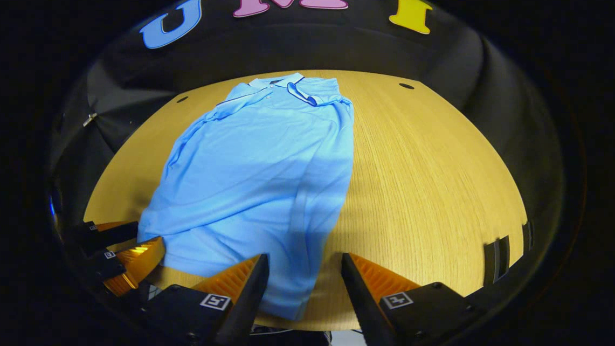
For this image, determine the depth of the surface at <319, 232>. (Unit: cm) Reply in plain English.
The distance between the lens and the surface at <319, 232> is 15.1 cm.
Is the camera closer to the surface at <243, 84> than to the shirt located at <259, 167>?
Nope.
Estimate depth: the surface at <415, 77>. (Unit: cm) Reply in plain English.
In this image, the depth of the surface at <415, 77> is roughly 50.8 cm.
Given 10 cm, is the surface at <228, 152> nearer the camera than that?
Nope.
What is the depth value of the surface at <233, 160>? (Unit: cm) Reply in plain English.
The distance between the lens and the surface at <233, 160> is 22.5 cm.
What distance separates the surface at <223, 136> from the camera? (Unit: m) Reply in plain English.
Relative to the camera, the surface at <223, 136> sits at a depth of 0.269 m.
